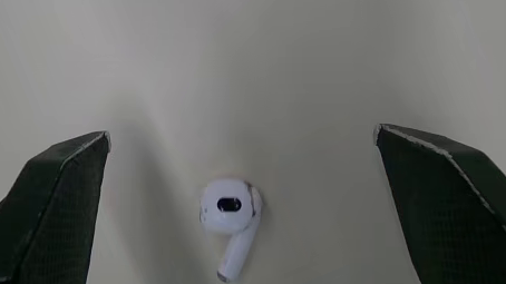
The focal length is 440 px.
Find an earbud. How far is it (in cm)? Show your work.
Pixel: (231, 206)
Edge pixels: (231, 179), (231, 281)
Apparent span = 281 - 179 = 102 px
Physical span ~ 3.0 cm
Distance from the camera = focal length * physical span / apparent span = 440 * 3.0 / 102 = 12.9 cm
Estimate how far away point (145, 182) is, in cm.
12.3
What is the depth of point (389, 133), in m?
0.096
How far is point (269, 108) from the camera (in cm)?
11.9
